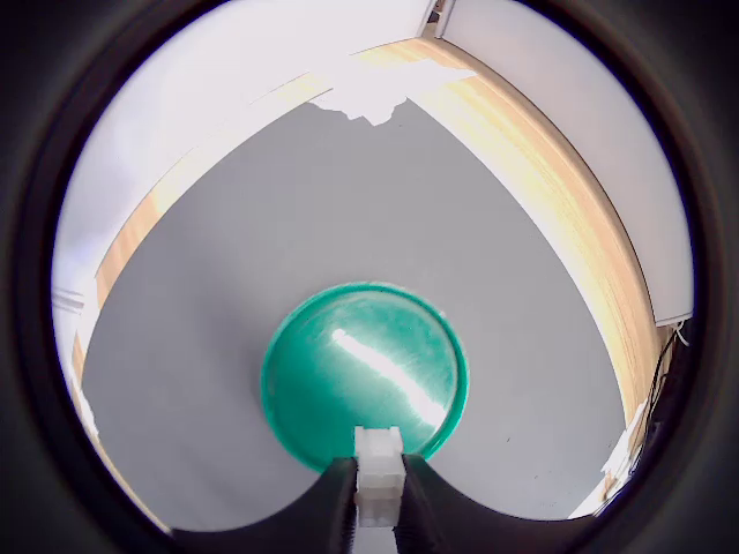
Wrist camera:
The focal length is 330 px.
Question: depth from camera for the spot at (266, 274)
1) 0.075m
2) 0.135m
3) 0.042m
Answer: 2

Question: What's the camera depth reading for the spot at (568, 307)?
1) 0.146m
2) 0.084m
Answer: 1

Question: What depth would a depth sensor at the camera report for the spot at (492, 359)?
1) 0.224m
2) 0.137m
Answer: 2

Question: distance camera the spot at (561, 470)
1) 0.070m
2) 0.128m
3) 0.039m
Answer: 2

